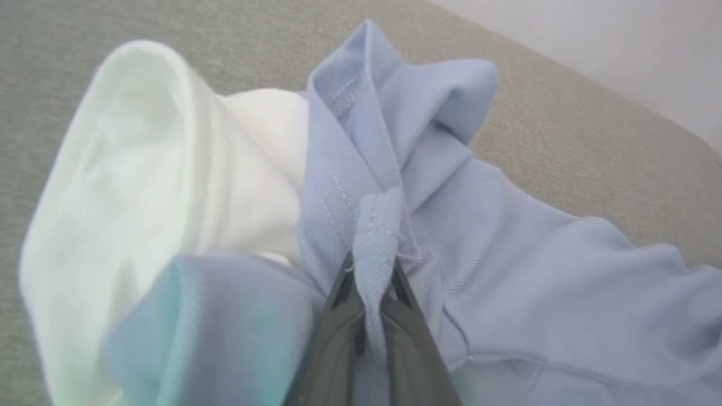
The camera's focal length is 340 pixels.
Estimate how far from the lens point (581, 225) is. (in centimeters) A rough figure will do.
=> Close to 18 cm.
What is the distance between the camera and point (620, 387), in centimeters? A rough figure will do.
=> About 16 cm from the camera.
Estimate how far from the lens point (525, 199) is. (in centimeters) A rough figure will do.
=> Looks like 18 cm.
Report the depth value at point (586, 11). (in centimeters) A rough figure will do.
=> Roughly 46 cm.
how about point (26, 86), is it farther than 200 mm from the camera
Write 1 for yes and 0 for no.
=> 0
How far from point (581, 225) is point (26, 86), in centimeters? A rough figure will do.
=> About 27 cm.
